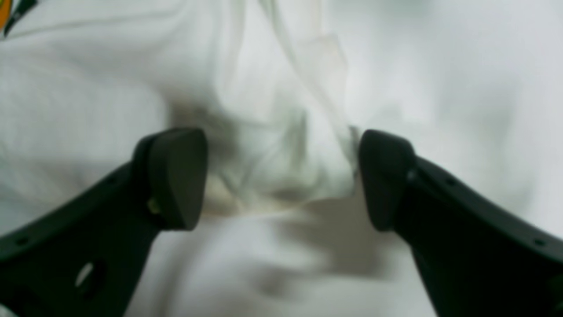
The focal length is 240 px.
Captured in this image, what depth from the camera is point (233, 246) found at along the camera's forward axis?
0.505 feet

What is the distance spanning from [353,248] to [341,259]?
0.010 m

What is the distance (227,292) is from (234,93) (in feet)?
0.412

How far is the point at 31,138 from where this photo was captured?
0.488 ft

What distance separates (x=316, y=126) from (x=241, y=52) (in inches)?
2.34

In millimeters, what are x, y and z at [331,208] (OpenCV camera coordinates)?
(30, 30, 145)

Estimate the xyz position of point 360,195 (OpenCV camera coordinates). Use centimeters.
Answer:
(4.5, 2.1, 14.1)

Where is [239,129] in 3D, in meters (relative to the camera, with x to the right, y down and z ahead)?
(-0.025, -0.017, 0.139)

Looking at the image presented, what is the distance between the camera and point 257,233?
0.499ft

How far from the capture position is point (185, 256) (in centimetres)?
16.0

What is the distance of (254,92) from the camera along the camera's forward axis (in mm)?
136

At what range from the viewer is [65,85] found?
0.148m

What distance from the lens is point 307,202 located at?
0.147 m

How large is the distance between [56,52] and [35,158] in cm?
6.7

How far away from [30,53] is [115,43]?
0.059 meters

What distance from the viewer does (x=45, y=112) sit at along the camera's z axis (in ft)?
0.487

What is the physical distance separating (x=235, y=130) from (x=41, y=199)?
13.7cm

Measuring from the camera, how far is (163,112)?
149 millimetres
